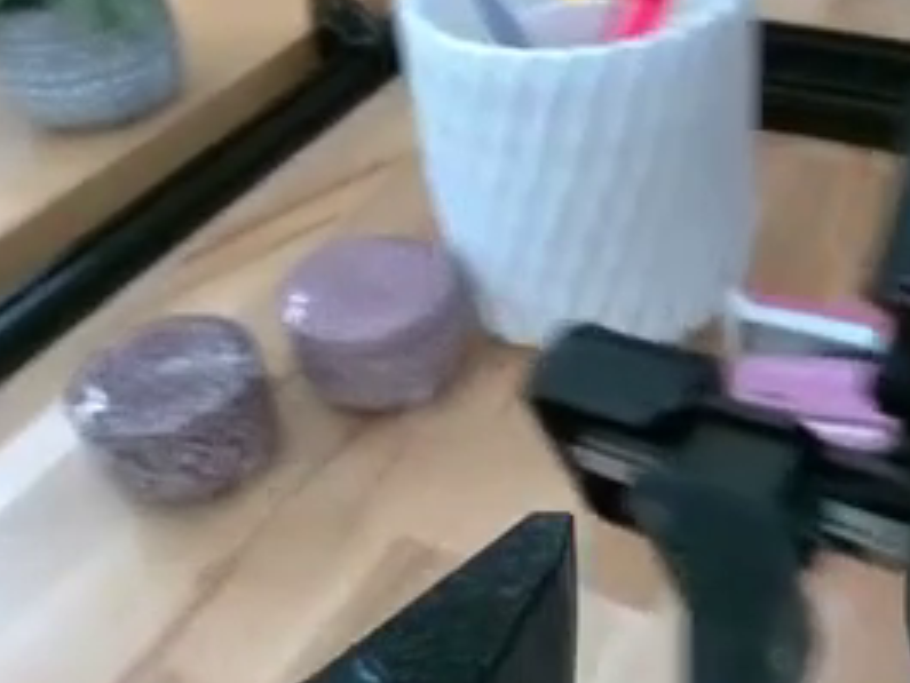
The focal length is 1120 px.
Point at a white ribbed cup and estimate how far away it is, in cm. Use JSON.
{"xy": [582, 125], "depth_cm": 34.1}
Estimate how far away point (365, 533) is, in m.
0.353
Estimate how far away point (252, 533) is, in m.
0.356
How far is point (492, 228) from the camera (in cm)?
37.6
